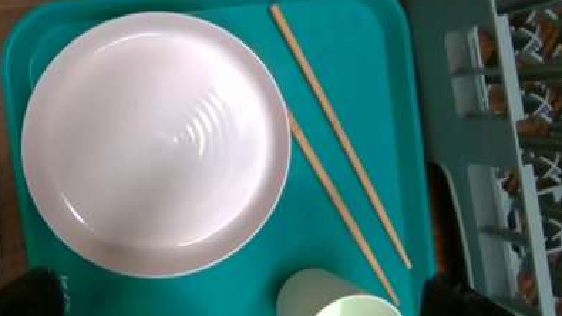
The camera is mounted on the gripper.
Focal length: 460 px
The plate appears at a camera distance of 0.34 m.
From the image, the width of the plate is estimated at 0.19 m.
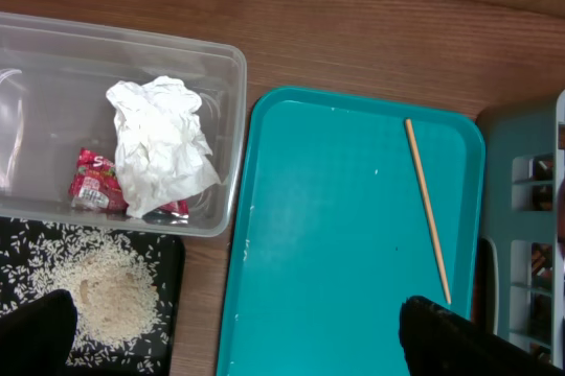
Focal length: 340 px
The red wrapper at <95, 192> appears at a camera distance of 0.38 m.
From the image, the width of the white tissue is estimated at 0.10 m.
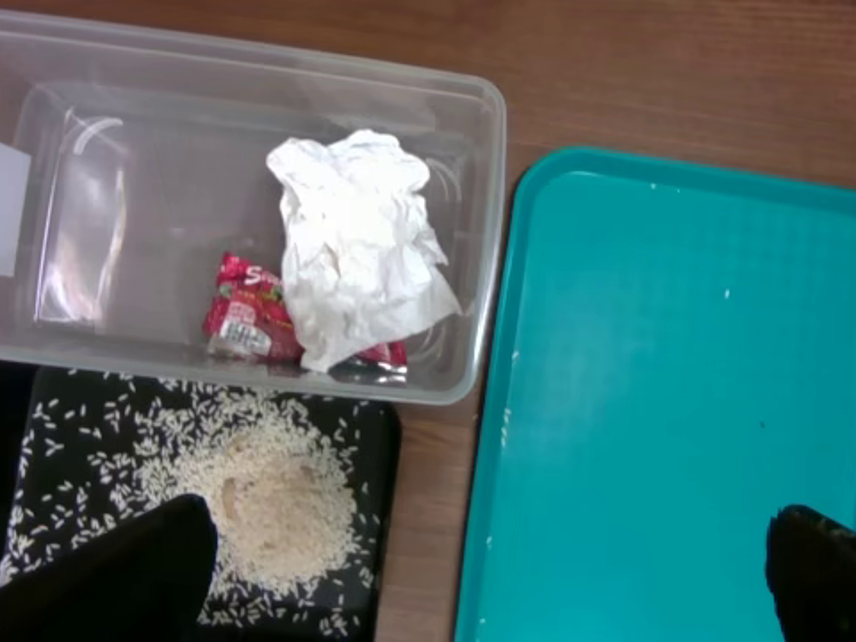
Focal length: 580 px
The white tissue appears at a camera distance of 0.38 m.
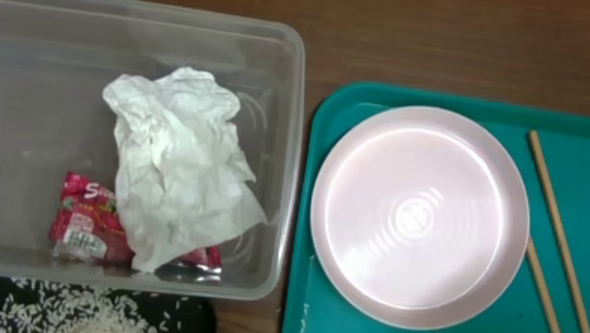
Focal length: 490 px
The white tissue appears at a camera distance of 0.38 m.
